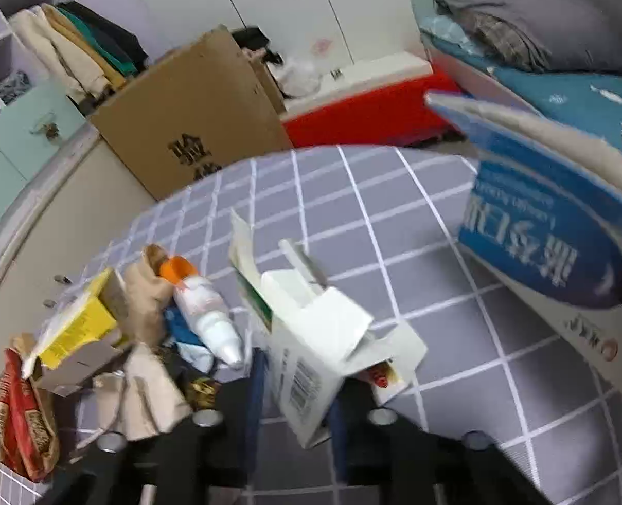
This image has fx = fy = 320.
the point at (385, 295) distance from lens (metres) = 0.15
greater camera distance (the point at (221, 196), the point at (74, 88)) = point at (74, 88)
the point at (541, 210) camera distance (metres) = 0.08
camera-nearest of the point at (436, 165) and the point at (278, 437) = point at (278, 437)
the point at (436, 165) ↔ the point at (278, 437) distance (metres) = 0.18
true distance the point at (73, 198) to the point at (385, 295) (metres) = 0.85
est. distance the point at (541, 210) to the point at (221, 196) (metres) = 0.25
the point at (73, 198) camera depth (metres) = 0.66
